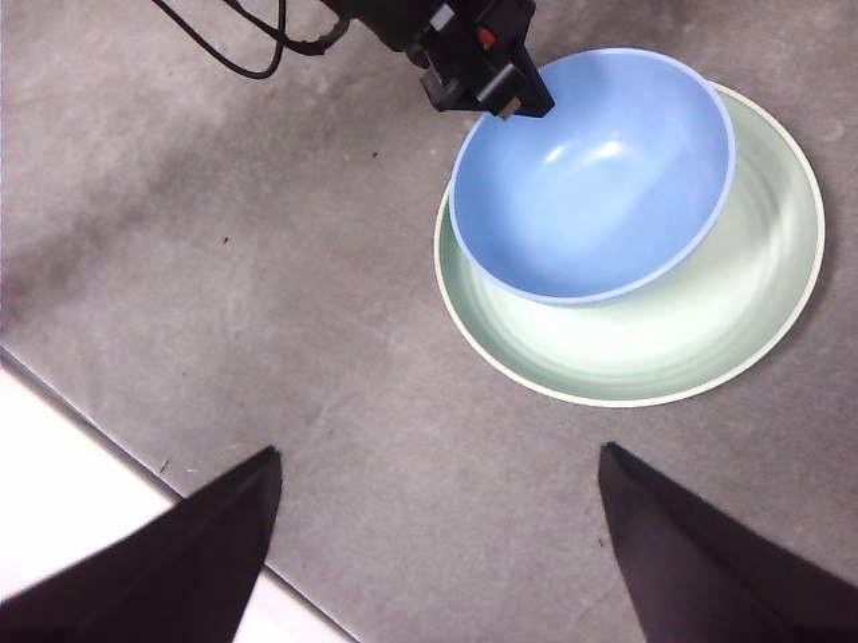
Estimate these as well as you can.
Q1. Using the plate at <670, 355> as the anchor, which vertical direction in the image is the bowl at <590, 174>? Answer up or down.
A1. up

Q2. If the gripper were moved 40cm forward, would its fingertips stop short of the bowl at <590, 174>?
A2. no

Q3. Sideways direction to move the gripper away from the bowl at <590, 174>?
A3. left

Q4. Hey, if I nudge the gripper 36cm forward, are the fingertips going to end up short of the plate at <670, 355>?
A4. no

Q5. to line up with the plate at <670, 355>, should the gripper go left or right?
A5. right

